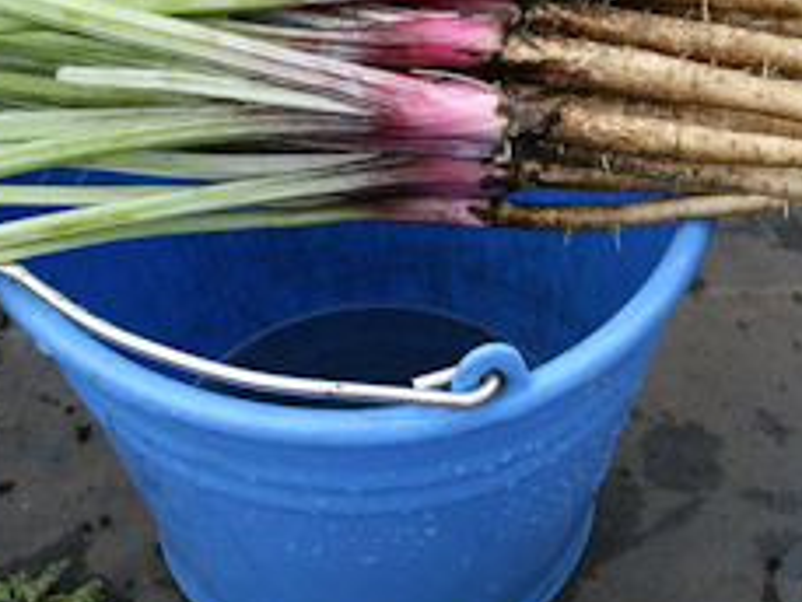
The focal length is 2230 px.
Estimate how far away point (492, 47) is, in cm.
83.3
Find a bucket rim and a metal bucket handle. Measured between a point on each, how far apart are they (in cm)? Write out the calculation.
Bucket rim: at (327, 418), depth ~ 77.5 cm
Metal bucket handle: at (302, 386), depth ~ 76.3 cm
Gap in the image plane ~ 1.5 cm
Depth gap = 77.5 - 76.3 = 1.2 cm
Distance = sqrt(gap in the image plane**2 + depth gap**2) = sqrt(1.5**2 + 1.2**2) = 1.9 cm
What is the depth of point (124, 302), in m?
0.976
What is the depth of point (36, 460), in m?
1.076
